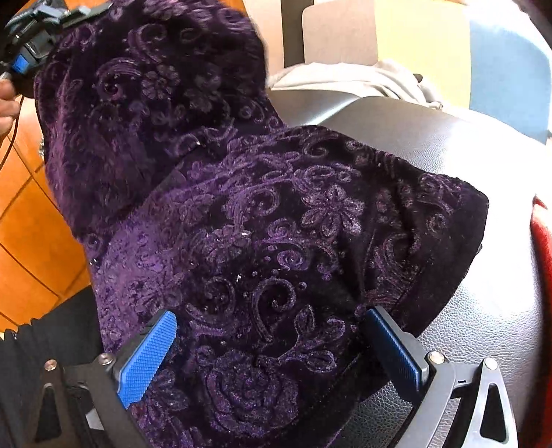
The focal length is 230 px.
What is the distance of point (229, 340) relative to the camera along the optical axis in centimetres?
12.0

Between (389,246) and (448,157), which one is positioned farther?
(448,157)

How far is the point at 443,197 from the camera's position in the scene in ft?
0.432

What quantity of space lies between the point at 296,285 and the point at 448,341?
10.4 centimetres

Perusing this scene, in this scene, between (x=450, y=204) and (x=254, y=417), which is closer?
(x=254, y=417)

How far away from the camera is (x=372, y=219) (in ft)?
0.472

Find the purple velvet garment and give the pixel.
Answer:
(269,223)

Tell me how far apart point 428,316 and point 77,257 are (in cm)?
129.9

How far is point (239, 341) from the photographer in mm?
119

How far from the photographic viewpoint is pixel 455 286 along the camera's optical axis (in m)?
0.101

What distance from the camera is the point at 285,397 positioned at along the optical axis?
3.63 inches

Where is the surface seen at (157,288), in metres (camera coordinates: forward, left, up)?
(0.150, 0.090, -0.047)

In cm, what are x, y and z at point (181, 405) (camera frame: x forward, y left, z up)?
(9.3, 5.5, -10.6)

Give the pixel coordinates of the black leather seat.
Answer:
(490, 316)

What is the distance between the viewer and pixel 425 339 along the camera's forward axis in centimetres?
10.0

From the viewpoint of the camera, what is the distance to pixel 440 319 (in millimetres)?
104

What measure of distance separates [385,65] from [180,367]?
0.965 metres

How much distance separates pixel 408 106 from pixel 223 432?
49.5 centimetres

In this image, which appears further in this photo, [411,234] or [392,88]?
[392,88]
